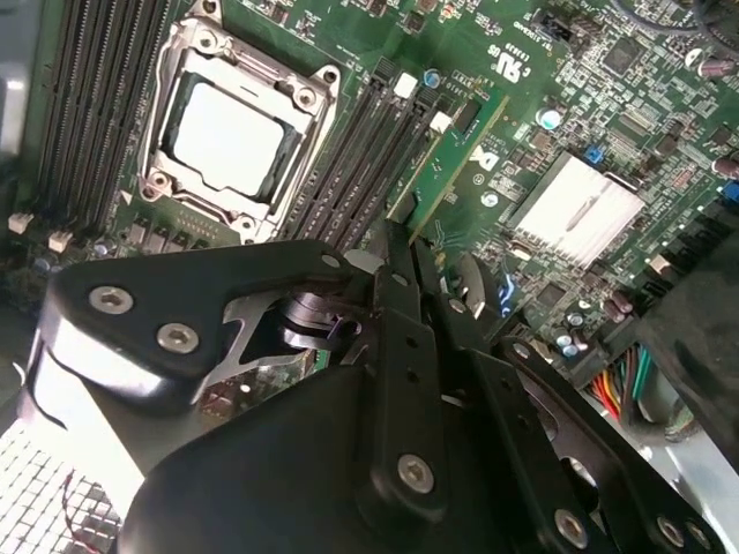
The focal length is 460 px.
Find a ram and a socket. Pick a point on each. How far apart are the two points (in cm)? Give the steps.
Ram: at (446, 156), depth ≈ 16.7 cm
Socket: at (230, 133), depth ≈ 20.7 cm
Offset in the image plane ≈ 9.3 cm
Depth offset = 20.7 - 16.7 = 4.0 cm
Total distance = sqrt(offset in the image plane^2 + depth offset^2) = sqrt(9.3^2 + 4.0^2) = 10.1 cm
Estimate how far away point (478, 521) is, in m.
0.069
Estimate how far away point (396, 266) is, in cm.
13.6
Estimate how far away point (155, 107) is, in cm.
20.5
